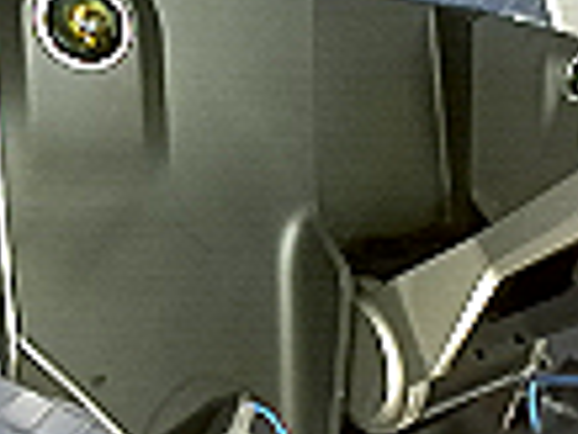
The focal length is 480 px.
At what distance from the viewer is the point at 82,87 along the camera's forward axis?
298 mm

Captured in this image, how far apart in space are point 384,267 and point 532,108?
27.7cm

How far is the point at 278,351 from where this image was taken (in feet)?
1.268

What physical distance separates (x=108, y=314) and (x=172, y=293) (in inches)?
1.74

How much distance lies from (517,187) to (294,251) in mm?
301

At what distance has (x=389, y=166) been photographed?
1.552 ft

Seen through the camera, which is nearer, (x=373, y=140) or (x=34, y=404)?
(x=373, y=140)

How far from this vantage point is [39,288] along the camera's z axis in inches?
11.69

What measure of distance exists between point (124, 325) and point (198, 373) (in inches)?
2.71

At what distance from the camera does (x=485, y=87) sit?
19.29 inches

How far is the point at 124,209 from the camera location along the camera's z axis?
1.047 feet

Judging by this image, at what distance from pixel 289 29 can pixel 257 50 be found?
3.4 centimetres

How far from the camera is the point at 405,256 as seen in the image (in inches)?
17.80

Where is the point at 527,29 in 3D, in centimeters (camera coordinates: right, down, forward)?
(26.0, -20.5, 51.5)

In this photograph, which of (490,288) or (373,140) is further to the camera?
(373,140)

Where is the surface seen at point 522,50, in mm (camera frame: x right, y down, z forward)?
(254, -182, 514)

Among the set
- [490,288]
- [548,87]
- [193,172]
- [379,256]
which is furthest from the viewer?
[548,87]

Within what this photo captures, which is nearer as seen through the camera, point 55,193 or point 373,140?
point 55,193

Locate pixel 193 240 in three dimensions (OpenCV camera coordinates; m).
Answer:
(-0.069, 0.017, 0.344)

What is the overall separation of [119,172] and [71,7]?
99 millimetres

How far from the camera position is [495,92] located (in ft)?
1.633

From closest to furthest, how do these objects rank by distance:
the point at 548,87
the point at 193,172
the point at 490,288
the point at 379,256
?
the point at 490,288 → the point at 193,172 → the point at 379,256 → the point at 548,87

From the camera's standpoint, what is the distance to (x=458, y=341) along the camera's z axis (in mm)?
308
